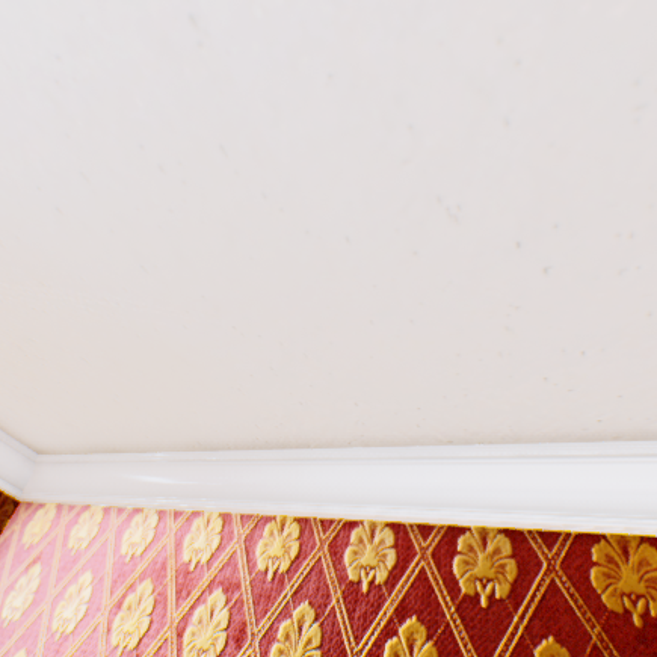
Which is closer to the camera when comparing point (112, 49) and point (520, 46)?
point (520, 46)

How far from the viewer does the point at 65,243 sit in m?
1.26

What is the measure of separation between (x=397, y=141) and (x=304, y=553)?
140 cm

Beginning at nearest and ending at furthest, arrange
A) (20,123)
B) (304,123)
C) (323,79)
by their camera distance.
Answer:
(323,79) < (304,123) < (20,123)

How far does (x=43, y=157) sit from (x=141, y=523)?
64.0 inches

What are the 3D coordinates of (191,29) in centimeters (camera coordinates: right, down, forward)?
(-23, -50, 81)

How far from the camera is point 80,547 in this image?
2.12 m

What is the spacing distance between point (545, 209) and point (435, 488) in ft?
3.30

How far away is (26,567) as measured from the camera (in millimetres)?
2174

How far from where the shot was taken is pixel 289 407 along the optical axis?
164 centimetres

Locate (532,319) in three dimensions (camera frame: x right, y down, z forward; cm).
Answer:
(46, -2, 114)

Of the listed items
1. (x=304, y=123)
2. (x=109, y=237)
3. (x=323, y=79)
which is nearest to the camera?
(x=323, y=79)

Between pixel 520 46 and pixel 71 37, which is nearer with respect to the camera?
pixel 520 46

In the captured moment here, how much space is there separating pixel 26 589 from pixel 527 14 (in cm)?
269

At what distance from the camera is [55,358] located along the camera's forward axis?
172 cm

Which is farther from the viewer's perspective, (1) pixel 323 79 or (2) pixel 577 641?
(2) pixel 577 641

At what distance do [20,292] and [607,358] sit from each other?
166cm

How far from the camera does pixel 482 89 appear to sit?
0.80m

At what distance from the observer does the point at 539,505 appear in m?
1.45

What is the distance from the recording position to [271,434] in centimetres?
181

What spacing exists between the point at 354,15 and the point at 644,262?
2.31 ft

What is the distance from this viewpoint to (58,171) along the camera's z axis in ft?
3.55

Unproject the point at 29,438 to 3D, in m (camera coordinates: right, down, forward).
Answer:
(-1.55, 0.57, 2.39)
